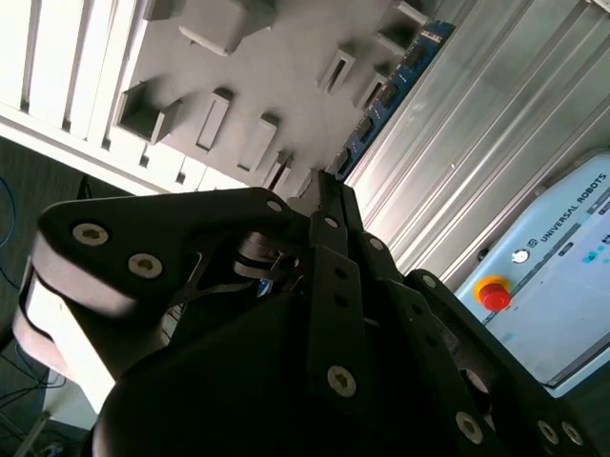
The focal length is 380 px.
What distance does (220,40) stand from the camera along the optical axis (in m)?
0.190

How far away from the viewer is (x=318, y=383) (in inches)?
2.53

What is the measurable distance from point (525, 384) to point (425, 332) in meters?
0.032

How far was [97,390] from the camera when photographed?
0.226ft

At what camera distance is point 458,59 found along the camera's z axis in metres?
0.322

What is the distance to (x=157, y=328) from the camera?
2.99 inches

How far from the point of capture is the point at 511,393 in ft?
0.300

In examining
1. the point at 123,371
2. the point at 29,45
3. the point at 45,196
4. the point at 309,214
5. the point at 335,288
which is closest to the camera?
the point at 123,371

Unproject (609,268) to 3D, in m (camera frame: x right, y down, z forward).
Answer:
(0.326, 0.045, 0.398)

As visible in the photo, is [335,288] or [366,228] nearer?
[335,288]

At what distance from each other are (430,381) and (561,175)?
0.370 meters

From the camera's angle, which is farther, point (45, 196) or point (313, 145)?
point (45, 196)

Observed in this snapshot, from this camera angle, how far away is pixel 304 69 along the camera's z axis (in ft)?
1.069

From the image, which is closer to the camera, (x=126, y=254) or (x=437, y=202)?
(x=126, y=254)

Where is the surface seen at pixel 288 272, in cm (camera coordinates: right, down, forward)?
(-0.5, 1.5, 11.7)

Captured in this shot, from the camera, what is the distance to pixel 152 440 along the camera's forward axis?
0.051m

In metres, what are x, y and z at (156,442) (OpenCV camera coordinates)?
(-0.020, 0.030, 0.051)

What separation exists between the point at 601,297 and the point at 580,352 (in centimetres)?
9.3

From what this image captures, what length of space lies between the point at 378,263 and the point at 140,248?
71 millimetres

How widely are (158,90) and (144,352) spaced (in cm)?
32.3

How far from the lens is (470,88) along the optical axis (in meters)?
0.333

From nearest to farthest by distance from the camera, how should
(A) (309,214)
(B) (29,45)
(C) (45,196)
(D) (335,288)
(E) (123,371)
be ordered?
1. (E) (123,371)
2. (D) (335,288)
3. (A) (309,214)
4. (B) (29,45)
5. (C) (45,196)

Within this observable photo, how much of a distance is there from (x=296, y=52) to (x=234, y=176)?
0.434 ft
